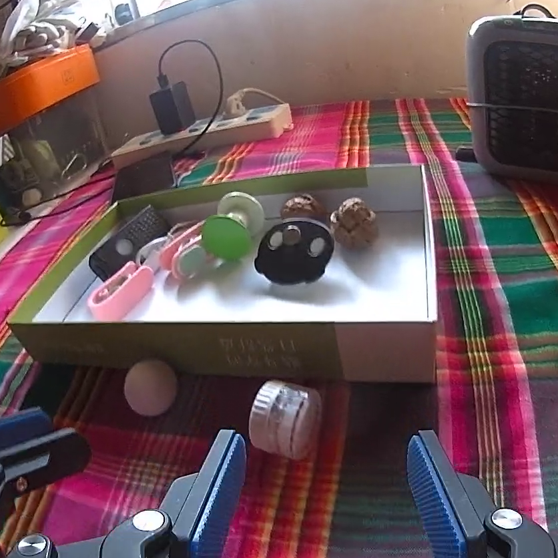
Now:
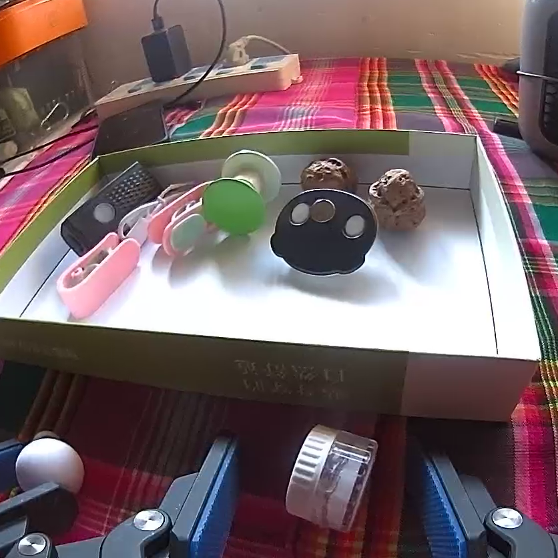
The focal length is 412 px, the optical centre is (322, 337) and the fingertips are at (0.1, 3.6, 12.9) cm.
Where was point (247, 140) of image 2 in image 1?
[240, 184]
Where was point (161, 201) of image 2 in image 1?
[170, 236]
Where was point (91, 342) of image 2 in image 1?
[115, 337]
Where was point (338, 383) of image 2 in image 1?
[291, 352]
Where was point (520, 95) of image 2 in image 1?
[472, 124]
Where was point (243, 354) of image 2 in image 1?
[224, 334]
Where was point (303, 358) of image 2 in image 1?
[264, 334]
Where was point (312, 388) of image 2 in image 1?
[274, 359]
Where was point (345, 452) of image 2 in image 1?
[290, 394]
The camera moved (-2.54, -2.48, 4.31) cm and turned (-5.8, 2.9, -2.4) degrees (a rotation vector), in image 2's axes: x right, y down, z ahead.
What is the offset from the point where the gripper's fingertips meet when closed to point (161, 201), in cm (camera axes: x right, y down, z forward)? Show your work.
Same point in image 1: (170, 236)
Lens distortion: too large to triangulate
Depth ≈ 21.3 cm
Right of the camera ≈ -9.2 cm
Down from the camera ≈ -7.8 cm
From the fingertips = (right, down, depth) − fingertips = (-9.2, -7.8, 21.3) − (0.1, 3.6, 12.9) = (-9.3, -11.4, 8.4) cm
Between the fingers? no
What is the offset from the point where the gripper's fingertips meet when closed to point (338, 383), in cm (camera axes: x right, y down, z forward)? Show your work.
Same point in image 1: (291, 352)
Lens distortion: small
Corrected for the turn = (291, 352) rotated by (5.8, -2.9, 2.4) degrees = (270, 308)
Shift in y = 308 − 383 = -75 px
Pixels from centre = 308 − 337 = -29 px
Depth = (focal length × move down − pixels from centre × move ahead) / shift = (412 × (-2.48) − (-29) × 4.31) / (-75) = (-1021.76 − (-124.99)) / (-75) = -896.77 / (-75) = 12.0 cm
Right of the camera = (x − centre x) × depth / focal length = (338 − 322) × 12.0 / 412 = 0.5 cm
Down from the camera = (y − centre y) × depth / focal length = (383 − 337) × 12.0 / 412 = 1.3 cm
From the fingertips = (right, down, depth) − fingertips = (0.5, 1.3, 12.0) − (0.1, 3.6, 12.9) = (0.4, -2.3, -0.9) cm
Between the fingers? no
